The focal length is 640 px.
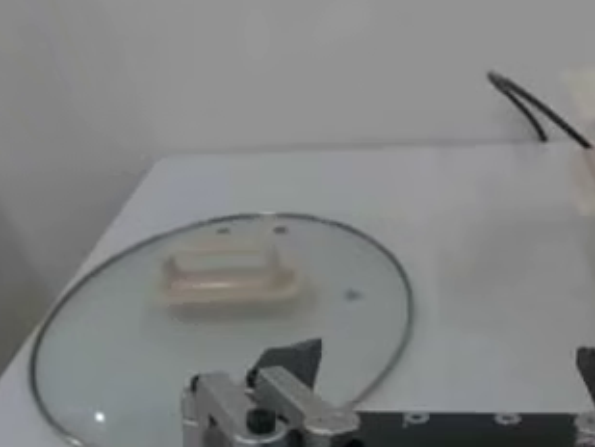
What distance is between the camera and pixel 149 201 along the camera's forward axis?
0.70 m

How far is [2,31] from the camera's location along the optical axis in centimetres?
74.5

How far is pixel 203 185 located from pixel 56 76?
0.700ft

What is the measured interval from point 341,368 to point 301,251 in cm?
15.1

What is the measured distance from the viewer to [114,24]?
722 mm

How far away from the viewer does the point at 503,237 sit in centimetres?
56.5

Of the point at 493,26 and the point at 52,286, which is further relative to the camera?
the point at 52,286

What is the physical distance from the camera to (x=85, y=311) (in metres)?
0.55

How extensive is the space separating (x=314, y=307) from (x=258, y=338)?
52 mm

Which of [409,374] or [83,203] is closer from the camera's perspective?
[409,374]

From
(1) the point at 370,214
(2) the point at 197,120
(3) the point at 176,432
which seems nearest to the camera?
(3) the point at 176,432

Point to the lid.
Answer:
(224, 318)

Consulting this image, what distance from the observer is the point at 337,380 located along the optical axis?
1.455ft

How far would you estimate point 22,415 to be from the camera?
1.530 feet

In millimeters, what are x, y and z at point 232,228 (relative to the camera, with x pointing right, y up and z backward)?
(-58, -4, -618)

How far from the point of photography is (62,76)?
76.2 centimetres

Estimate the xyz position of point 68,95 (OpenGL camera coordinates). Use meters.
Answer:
(-0.254, 0.146, -0.774)

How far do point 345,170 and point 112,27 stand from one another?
29.3 centimetres
